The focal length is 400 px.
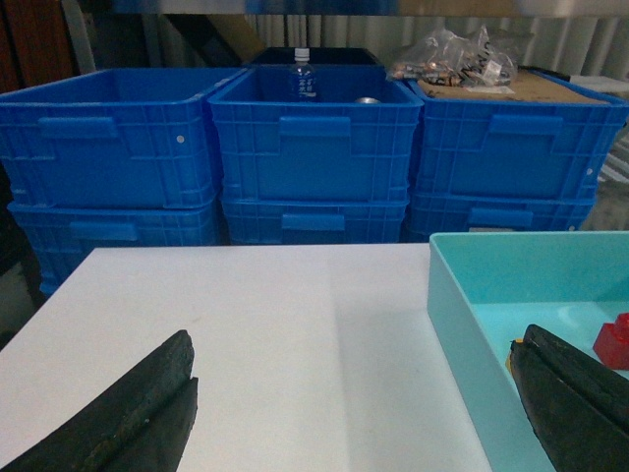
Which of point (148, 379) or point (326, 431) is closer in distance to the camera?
point (148, 379)

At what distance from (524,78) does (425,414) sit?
0.788m

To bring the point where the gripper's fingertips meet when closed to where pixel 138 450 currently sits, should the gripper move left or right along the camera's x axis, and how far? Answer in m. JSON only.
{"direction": "left", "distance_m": 0.044}

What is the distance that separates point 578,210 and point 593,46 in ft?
6.224

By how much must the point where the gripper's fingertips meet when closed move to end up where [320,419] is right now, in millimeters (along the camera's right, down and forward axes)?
(-12, 133, 258)

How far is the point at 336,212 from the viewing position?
64.9 cm

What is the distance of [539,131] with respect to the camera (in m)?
0.598

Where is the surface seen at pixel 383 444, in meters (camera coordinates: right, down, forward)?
(0.050, 0.169, 0.336)

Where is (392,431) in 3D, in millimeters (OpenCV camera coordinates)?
(60, 162, 348)

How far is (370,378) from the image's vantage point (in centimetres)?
39.9

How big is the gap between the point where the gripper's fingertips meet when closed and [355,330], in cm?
36.8

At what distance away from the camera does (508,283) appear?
481mm

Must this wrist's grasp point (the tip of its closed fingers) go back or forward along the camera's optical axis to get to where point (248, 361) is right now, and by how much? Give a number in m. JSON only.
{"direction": "forward", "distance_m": 0.319}

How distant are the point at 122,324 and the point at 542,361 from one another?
48.2 centimetres

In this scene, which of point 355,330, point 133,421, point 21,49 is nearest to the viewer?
point 133,421

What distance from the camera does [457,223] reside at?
697 millimetres

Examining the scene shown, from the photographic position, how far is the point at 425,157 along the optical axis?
0.649m

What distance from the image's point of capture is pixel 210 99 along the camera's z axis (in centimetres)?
57.8

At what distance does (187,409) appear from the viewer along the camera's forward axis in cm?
9.9

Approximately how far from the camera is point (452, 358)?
397 mm

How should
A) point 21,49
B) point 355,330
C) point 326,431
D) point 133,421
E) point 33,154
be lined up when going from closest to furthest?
point 133,421 → point 326,431 → point 355,330 → point 33,154 → point 21,49

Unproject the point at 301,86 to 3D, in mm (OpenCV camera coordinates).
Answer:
(-50, -346, 852)

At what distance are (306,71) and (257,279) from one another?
526 mm

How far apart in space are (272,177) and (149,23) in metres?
0.853

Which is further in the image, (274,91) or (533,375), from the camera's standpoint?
(274,91)

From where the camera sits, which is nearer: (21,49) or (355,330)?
(355,330)

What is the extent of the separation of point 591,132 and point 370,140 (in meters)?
0.345
